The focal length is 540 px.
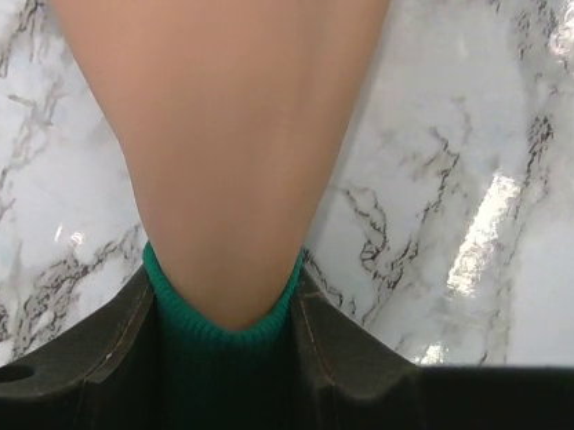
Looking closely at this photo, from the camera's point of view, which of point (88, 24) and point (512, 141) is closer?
point (88, 24)

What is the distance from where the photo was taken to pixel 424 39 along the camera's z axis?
0.527ft

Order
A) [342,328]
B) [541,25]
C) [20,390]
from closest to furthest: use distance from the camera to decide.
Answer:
1. [20,390]
2. [342,328]
3. [541,25]

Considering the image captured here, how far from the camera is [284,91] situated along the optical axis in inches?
4.28

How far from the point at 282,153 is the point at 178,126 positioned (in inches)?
0.86

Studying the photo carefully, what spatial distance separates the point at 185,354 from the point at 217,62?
0.060m

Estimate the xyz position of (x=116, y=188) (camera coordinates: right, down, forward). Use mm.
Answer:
(-58, -9, 179)

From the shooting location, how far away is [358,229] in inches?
6.85

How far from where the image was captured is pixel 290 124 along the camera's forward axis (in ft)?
0.363

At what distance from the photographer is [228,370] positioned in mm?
110

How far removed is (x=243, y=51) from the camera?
0.345 ft

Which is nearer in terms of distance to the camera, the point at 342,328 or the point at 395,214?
the point at 342,328

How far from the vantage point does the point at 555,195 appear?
0.166m

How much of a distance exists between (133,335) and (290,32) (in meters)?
0.065

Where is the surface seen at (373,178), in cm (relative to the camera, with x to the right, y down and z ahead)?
(2.7, -1.1, 17.0)

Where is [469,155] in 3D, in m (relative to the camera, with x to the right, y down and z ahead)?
(0.055, -0.018, 0.166)

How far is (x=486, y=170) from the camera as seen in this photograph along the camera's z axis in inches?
6.55

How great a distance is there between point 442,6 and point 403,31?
13 mm

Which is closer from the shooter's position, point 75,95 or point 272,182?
point 272,182

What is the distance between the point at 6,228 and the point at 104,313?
0.107 m

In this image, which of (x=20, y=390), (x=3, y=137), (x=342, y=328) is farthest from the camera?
(x=3, y=137)

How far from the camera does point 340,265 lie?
177 millimetres
